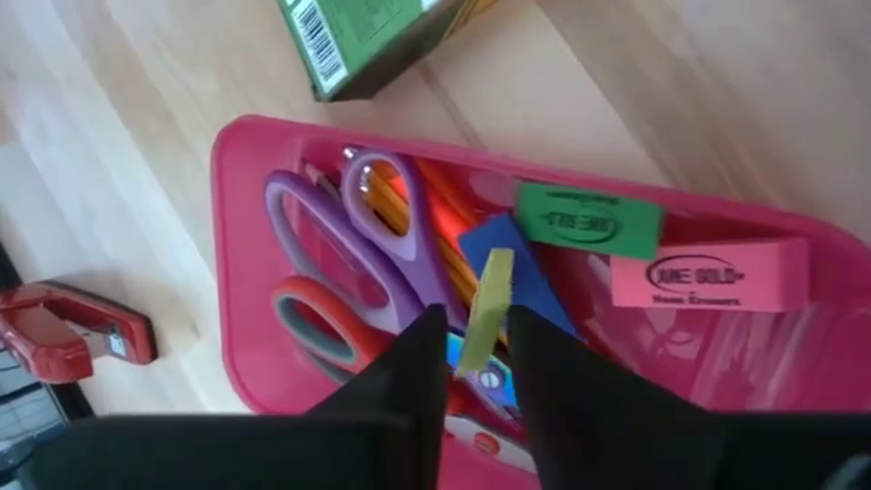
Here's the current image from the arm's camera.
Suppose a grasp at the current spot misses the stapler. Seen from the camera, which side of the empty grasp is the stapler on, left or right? left
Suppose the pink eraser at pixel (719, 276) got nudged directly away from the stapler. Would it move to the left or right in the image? right
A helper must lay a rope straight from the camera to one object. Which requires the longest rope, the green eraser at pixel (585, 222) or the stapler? the stapler
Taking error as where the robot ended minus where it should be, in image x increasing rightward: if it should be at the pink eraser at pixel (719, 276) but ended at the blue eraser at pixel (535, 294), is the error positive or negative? negative
